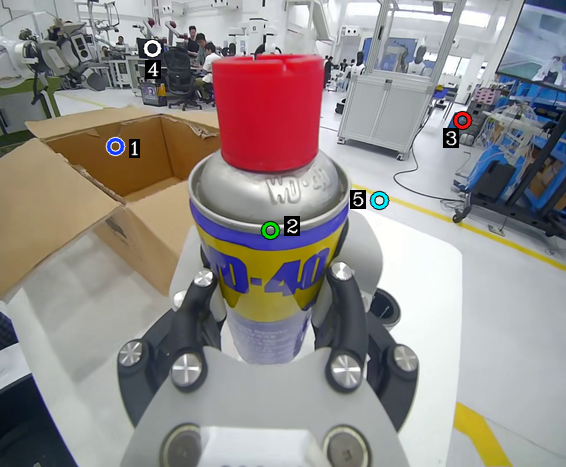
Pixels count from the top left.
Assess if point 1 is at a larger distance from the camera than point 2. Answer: Yes
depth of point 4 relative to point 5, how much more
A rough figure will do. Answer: Approx. 1.9 m
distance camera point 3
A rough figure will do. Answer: Approx. 3.8 m
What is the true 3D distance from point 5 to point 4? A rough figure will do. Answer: Approx. 4.8 m
